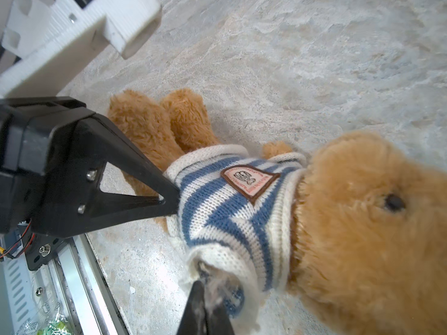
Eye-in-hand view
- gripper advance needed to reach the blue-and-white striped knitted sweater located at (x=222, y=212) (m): 0.040
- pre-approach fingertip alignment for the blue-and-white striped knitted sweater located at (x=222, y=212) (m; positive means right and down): (+0.015, -0.012)
